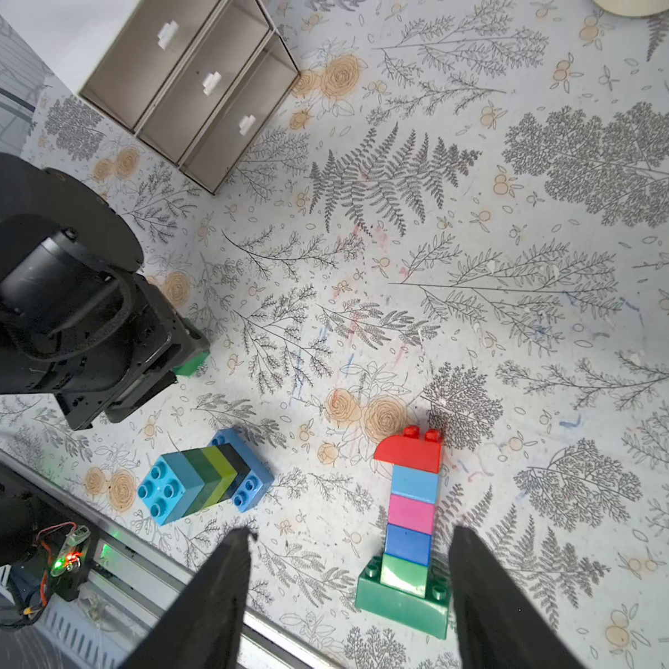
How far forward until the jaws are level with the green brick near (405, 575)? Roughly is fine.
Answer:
approximately 10 cm
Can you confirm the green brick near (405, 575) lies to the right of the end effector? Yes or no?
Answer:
yes
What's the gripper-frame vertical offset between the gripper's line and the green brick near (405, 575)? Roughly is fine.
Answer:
17 cm down
